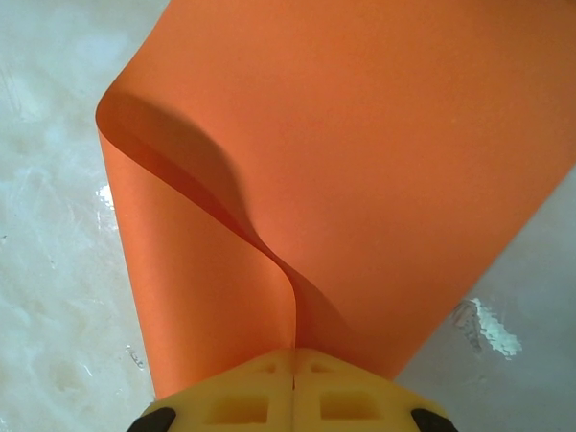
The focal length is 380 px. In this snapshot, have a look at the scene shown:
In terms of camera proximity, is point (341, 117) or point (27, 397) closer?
point (341, 117)

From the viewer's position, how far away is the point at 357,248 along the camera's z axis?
0.286ft

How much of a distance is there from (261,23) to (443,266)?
0.069 metres

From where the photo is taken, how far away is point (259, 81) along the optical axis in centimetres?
8.7

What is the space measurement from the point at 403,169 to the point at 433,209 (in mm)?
11

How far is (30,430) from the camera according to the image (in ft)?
0.362

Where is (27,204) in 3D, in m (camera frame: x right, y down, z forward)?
(-0.071, -0.003, 0.102)

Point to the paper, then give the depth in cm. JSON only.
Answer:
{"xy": [370, 135], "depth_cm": 8.4}

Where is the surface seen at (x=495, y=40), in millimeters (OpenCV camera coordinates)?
(43, -36, 77)

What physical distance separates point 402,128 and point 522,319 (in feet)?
0.165

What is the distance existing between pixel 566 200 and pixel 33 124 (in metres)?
0.130

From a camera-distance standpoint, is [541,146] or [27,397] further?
[27,397]

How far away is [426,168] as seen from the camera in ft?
0.270

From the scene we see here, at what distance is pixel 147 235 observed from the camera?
9.5 cm

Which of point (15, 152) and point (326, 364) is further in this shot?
point (15, 152)

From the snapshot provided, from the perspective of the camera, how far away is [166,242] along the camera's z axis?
0.311 ft

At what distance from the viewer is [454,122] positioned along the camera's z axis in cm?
8.0

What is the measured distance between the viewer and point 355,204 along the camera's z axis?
86 mm
